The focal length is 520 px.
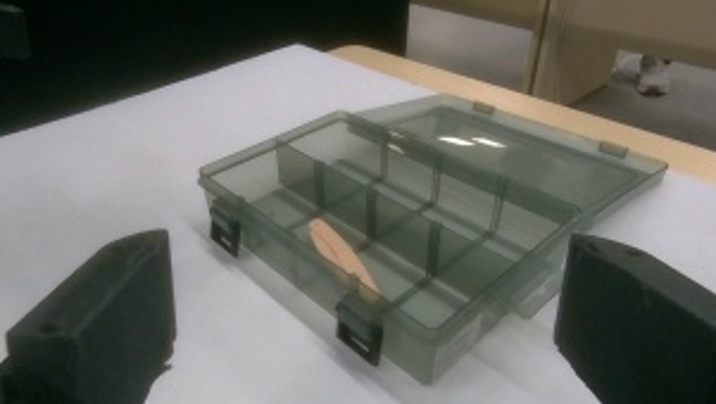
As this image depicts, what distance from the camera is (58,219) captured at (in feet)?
1.16

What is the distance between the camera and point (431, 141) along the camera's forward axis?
42.6 cm

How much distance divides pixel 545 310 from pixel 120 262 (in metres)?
0.26

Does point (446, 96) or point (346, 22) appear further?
point (346, 22)

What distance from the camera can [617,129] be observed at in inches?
19.75

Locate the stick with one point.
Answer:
(343, 250)

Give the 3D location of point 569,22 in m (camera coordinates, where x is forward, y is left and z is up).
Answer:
(1.627, -0.633, 0.539)

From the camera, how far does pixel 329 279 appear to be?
25.8cm

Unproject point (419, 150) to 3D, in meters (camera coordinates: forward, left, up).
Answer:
(0.361, -0.042, 0.035)

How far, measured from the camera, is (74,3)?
0.77 m

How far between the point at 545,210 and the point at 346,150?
16.8 centimetres

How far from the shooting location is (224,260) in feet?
1.05

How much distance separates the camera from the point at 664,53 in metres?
1.47

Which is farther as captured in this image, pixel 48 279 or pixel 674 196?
pixel 674 196

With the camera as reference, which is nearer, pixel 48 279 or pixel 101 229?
pixel 48 279

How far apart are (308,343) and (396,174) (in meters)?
0.16

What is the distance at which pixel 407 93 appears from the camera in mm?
529

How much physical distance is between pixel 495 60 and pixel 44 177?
215.5cm
